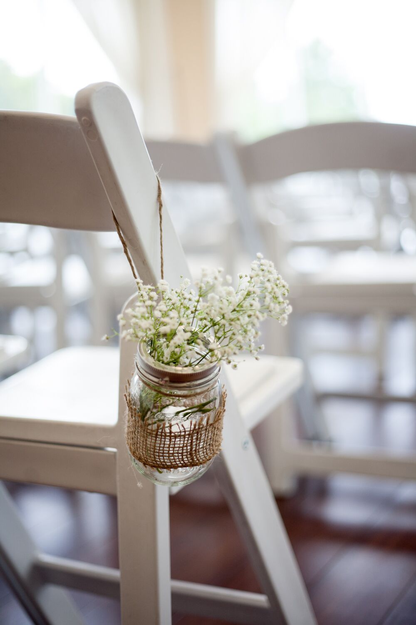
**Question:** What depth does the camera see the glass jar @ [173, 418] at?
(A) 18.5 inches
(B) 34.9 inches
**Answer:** (B)

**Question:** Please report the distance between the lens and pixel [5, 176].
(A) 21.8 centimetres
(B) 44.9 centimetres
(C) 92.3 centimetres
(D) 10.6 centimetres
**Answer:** (C)

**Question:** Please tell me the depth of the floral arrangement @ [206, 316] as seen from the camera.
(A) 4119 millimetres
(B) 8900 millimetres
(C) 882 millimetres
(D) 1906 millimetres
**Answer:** (C)

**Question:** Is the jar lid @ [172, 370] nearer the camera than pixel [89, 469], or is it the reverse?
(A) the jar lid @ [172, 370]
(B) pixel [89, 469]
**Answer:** (A)

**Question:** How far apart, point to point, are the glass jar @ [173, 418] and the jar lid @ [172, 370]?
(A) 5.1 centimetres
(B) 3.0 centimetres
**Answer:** (A)

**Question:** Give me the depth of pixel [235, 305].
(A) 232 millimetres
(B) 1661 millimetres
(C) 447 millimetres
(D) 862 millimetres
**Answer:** (D)

